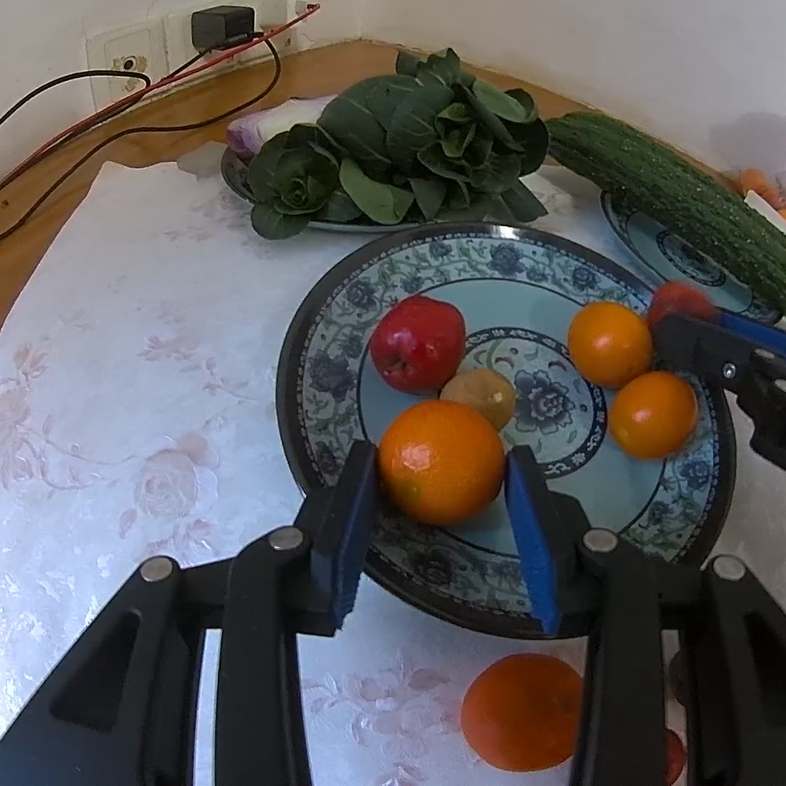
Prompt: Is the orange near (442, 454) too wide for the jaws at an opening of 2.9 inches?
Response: No

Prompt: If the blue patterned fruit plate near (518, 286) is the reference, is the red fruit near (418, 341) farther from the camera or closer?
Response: closer

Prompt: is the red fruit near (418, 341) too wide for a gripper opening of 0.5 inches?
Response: Yes

